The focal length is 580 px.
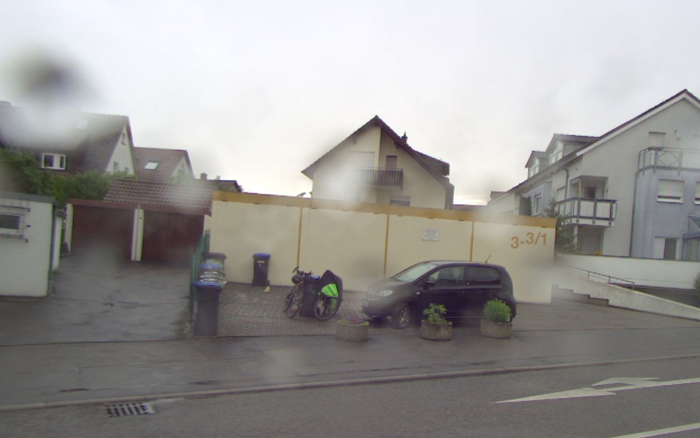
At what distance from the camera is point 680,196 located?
3002 centimetres

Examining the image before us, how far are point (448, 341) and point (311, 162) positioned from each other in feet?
102

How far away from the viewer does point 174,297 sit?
1469cm

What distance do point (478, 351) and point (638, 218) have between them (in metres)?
24.1

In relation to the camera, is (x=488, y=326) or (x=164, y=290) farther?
(x=164, y=290)

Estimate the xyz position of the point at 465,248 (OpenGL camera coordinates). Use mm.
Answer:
(4063, -1003, -20250)

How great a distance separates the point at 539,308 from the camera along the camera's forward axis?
56.0ft

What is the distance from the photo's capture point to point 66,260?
72.7ft

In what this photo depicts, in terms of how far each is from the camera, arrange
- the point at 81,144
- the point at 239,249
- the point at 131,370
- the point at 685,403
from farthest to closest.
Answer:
the point at 81,144 → the point at 239,249 → the point at 131,370 → the point at 685,403

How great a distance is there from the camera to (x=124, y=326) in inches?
422

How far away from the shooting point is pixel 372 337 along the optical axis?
10683 millimetres

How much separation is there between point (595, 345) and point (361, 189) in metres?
29.8

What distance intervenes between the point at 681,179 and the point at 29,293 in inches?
1181

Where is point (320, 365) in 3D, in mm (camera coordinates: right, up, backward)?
(-431, -2090, -8418)

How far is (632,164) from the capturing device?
3177cm

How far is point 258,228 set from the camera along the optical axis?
64.5 feet

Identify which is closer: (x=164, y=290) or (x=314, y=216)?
(x=164, y=290)

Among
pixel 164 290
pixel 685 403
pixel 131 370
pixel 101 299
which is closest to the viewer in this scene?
pixel 685 403

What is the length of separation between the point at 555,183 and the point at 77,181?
2764 cm

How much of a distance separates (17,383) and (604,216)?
27.8 metres

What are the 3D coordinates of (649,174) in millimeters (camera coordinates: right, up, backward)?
(15599, 2197, -30159)

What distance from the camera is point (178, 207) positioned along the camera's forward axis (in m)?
25.3

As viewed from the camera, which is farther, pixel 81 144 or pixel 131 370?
pixel 81 144
